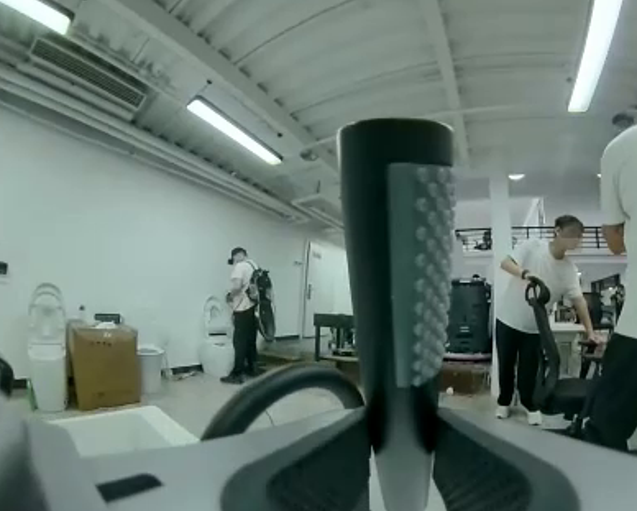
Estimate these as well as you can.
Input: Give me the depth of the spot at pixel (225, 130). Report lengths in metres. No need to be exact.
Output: It's roughly 2.53 metres from the lens.
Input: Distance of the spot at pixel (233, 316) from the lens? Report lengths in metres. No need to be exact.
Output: About 3.15 metres.
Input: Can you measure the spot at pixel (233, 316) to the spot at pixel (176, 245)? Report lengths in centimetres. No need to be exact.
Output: That's roughly 127 centimetres.
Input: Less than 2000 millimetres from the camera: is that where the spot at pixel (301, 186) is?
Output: nope
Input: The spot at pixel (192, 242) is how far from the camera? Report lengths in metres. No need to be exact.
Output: Around 3.62 metres.
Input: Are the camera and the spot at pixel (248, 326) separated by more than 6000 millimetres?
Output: nope
